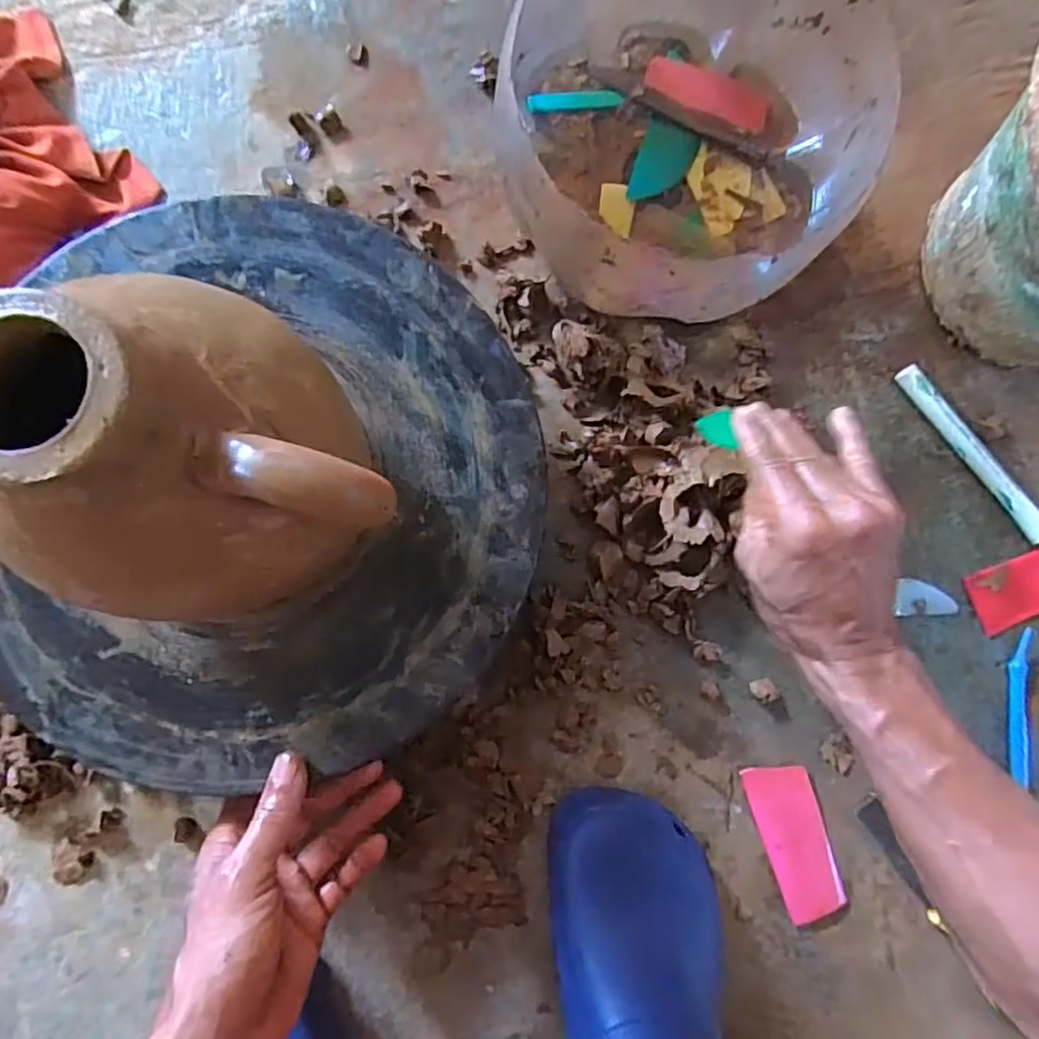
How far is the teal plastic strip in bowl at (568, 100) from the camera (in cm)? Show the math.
Edge pixels: (525, 104), (624, 98)
Real size ≈ 7.3 cm
Size in the image = sqrt((624 - 525)^2 + (104 - 98)^2) = 99 px
Focal length ≈ 670 px
Distance from the camera = focal length * real size / size in the image = 670 * 7.3 / 99 = 49.4 cm
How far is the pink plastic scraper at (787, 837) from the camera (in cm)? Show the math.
Edge pixels: (771, 767), (822, 920)
Real size ≈ 11.7 cm
Size in the image = sqrt((822 - 771)^2 + (920 - 767)^2) = 161 px
Distance from the camera = focal length * real size / size in the image = 670 * 11.7 / 161 = 48.7 cm
